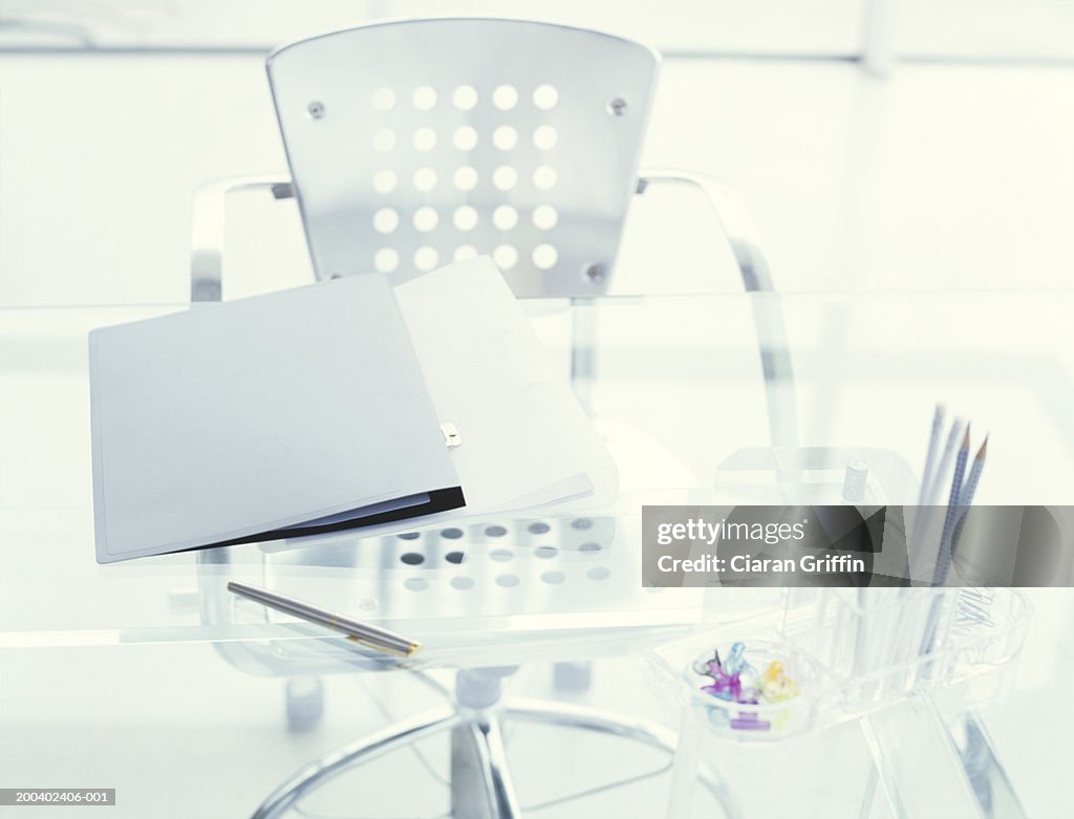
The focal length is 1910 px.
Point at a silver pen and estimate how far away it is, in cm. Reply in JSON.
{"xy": [328, 620], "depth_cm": 123.3}
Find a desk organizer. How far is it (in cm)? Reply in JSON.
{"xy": [852, 655], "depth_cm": 117.8}
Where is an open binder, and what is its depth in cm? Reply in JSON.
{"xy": [329, 416], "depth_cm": 130.3}
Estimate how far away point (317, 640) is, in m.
1.237
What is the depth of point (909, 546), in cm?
122.7
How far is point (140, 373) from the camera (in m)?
1.360
